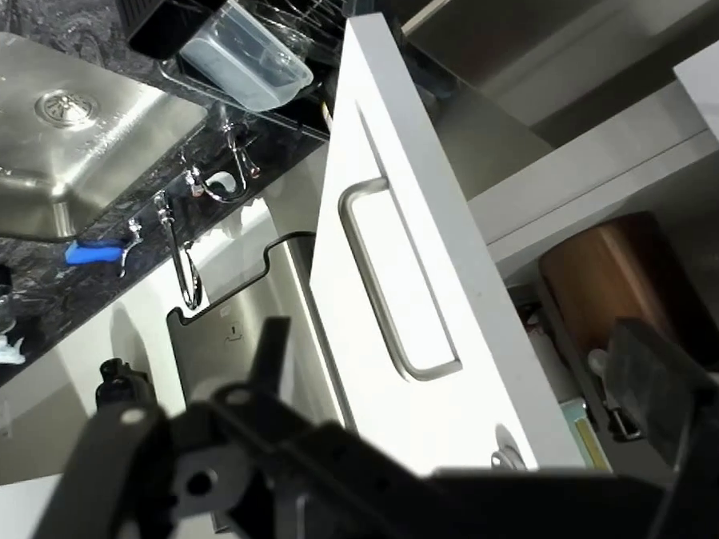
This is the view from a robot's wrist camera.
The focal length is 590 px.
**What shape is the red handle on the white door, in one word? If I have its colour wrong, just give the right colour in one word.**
Silver

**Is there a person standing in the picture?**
No

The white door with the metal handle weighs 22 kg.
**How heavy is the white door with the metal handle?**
22 kg

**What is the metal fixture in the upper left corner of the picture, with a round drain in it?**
A sink

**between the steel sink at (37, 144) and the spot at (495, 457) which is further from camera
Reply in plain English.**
Measured from the camera, the farther of the steel sink at (37, 144) and the spot at (495, 457) is the steel sink at (37, 144).

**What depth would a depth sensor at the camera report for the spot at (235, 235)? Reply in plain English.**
The estimated depth of the spot at (235, 235) from the camera is 99.6 centimeters.

